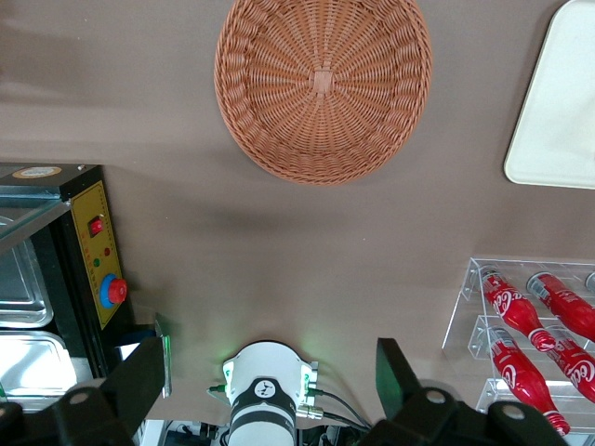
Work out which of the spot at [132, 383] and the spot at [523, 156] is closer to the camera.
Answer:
the spot at [132, 383]
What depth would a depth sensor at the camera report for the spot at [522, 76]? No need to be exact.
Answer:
approx. 537 mm
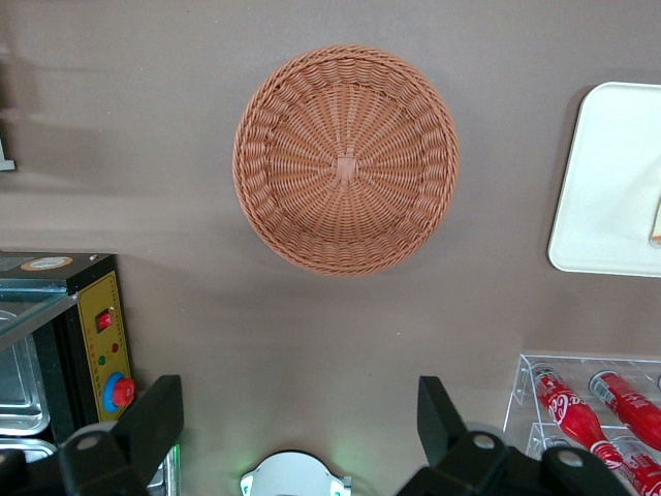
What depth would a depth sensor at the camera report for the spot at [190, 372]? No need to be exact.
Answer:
approx. 679 mm
